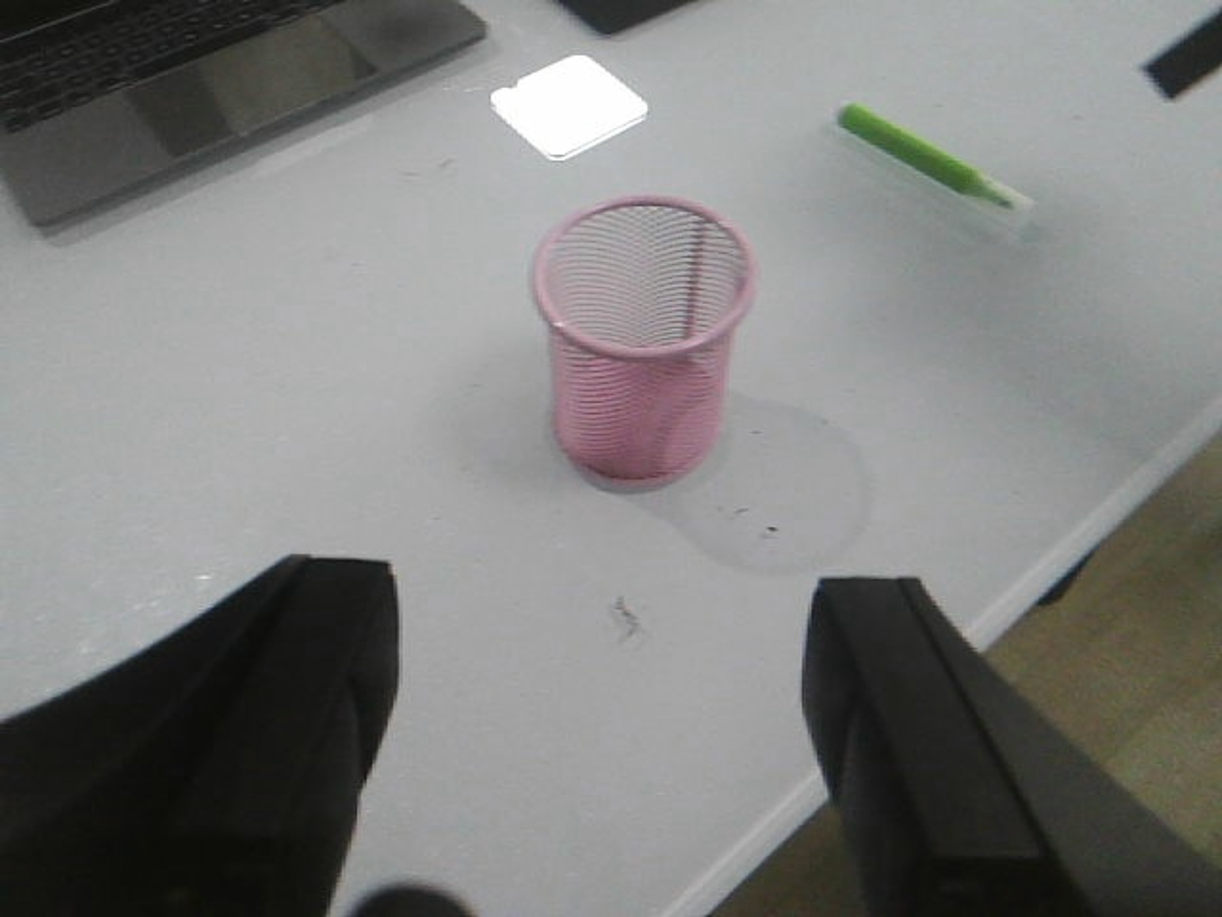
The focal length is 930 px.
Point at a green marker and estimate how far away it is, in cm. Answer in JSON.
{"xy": [884, 134], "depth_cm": 55.8}
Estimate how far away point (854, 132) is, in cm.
57.2
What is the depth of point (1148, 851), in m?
0.070
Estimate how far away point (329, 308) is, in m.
0.498
